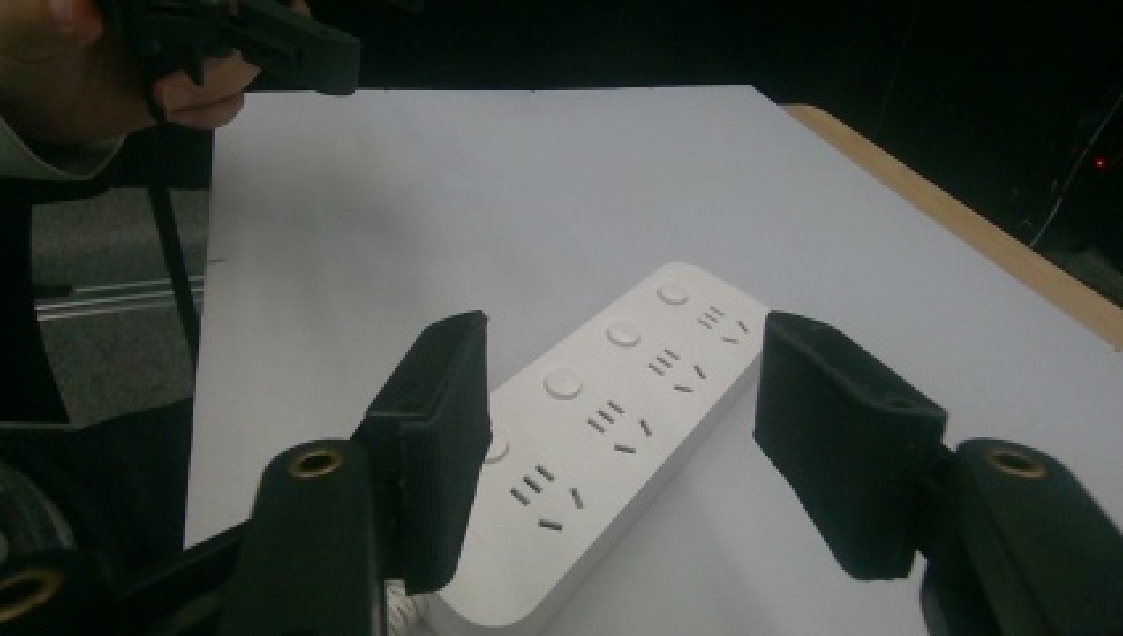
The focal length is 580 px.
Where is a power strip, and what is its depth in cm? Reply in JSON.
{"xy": [605, 412], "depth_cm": 23.0}
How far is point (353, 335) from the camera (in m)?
0.28
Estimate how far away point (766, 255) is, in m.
0.39
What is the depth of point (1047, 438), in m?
0.30
